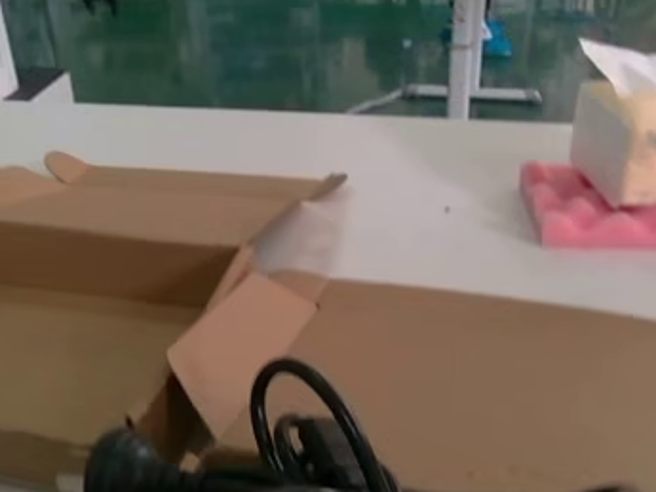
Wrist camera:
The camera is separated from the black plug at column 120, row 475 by 25 centimetres.
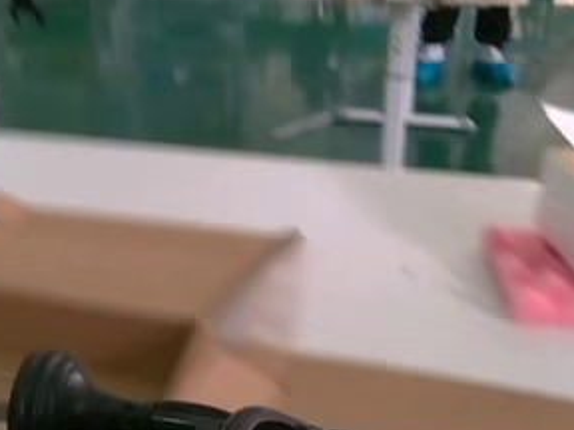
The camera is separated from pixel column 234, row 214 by 73 centimetres.
